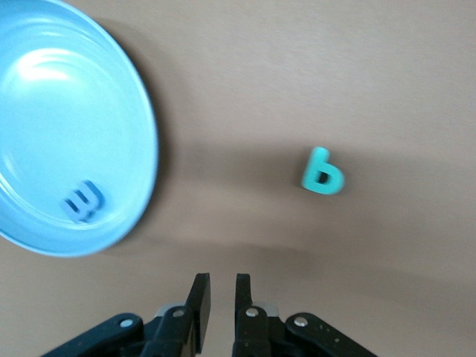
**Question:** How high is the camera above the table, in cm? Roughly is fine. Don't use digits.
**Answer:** Twenty-one centimetres

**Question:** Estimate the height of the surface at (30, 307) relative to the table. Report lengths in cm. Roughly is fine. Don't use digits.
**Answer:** Zero centimetres

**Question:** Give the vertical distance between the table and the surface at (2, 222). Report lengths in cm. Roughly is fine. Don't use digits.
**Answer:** Two centimetres

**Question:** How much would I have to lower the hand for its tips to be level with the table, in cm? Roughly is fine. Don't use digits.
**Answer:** Seven centimetres

